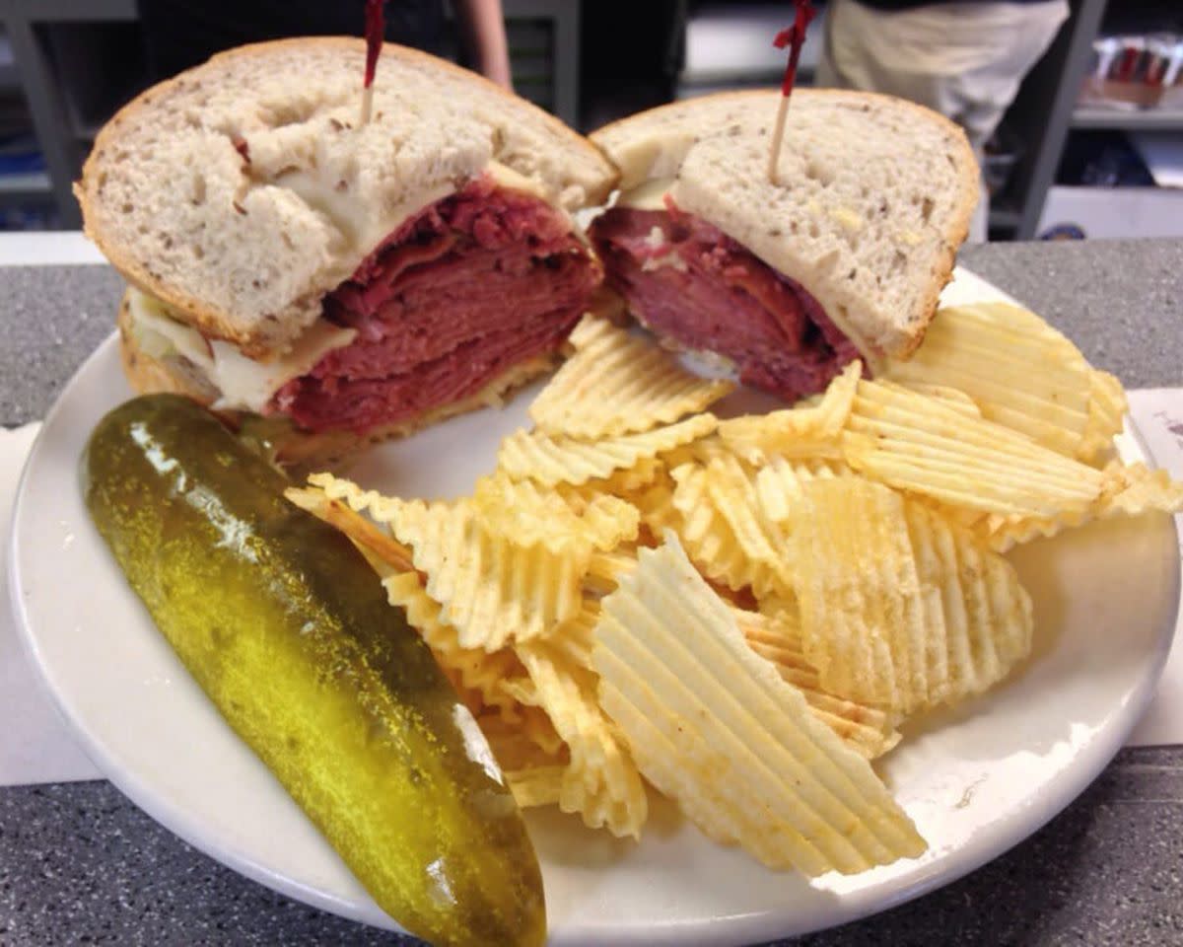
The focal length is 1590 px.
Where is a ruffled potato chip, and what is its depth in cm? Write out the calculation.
Position in the image: (734, 730)
Opposite edges: (609, 596), (865, 868)
Apparent size = sqrt((865 - 609)^2 + (868 - 596)^2) = 374 px
Actual size: about 6.1 cm
Depth = focal length * actual size / apparent size = 1590 * 6.1 / 374 = 25.9 cm
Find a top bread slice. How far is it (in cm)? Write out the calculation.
Position in the image: (302, 174)
Opposite edges: (84, 221), (557, 122)
Apparent size = sqrt((557 - 84)^2 + (221 - 122)^2) = 483 px
Actual size: about 10.3 cm
Depth = focal length * actual size / apparent size = 1590 * 10.3 / 483 = 33.9 cm
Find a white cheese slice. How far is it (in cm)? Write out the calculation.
Position in the image: (226, 357)
Opposite edges: (131, 329), (351, 341)
Apparent size = sqrt((351 - 131)^2 + (341 - 329)^2) = 220 px
Actual size: about 4.7 cm
Depth = focal length * actual size / apparent size = 1590 * 4.7 / 220 = 34.0 cm
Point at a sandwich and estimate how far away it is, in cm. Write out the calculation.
Position in the image: (341, 237)
Opposite edges: (85, 227), (596, 260)
Apparent size = sqrt((596 - 85)^2 + (260 - 227)^2) = 512 px
Actual size: about 11.1 cm
Depth = focal length * actual size / apparent size = 1590 * 11.1 / 512 = 34.5 cm
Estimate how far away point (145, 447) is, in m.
0.31
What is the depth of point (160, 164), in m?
0.35
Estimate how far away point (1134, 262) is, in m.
0.43
